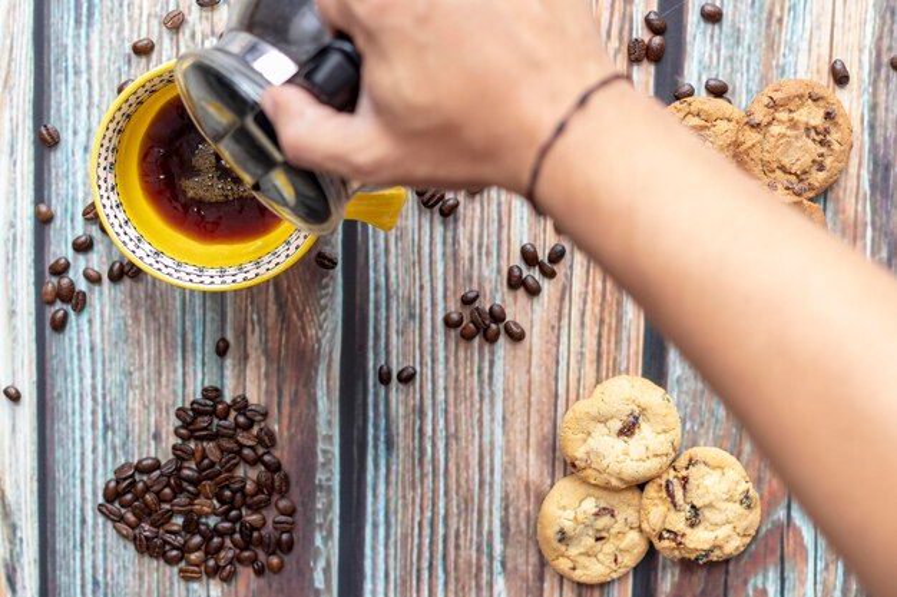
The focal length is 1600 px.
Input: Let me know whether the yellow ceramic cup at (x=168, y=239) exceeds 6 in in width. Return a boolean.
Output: false
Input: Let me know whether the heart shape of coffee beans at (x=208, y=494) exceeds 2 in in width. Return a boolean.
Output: true
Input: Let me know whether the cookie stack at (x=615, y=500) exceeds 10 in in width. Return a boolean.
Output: false
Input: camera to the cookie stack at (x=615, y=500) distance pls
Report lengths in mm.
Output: 900 mm
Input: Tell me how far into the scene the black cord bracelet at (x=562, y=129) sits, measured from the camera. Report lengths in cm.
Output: 60.0 cm
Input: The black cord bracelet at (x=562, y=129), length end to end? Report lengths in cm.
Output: 5.7 cm
